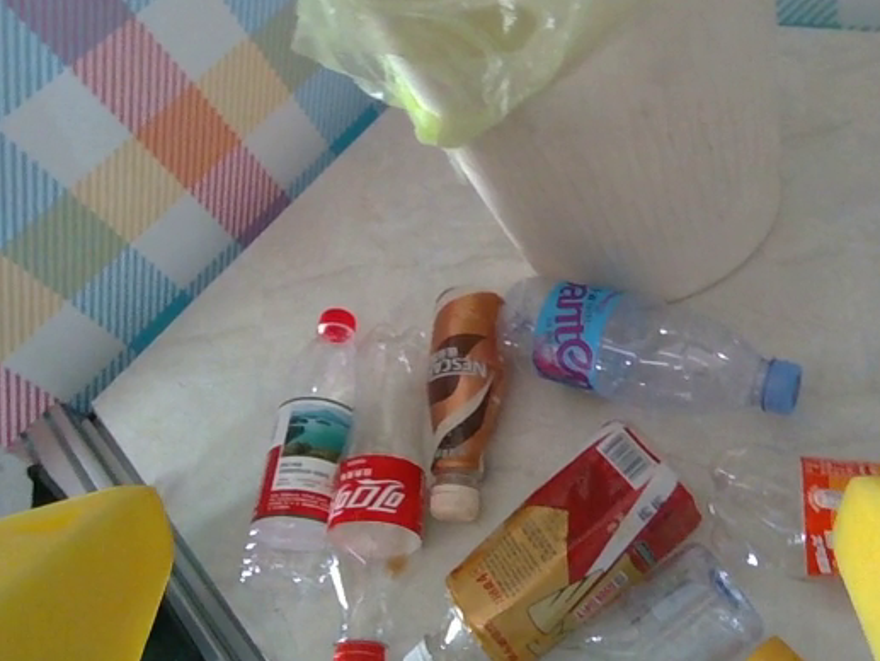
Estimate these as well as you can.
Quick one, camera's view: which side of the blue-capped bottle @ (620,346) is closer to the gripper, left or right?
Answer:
Left.
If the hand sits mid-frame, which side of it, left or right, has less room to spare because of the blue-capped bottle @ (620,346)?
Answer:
Right.
